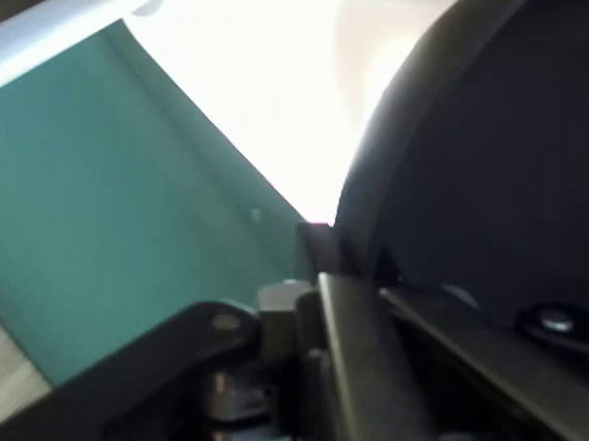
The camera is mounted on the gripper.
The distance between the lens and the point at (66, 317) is 4 feet.
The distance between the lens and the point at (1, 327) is 5 feet.
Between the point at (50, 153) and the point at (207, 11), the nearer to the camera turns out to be the point at (207, 11).
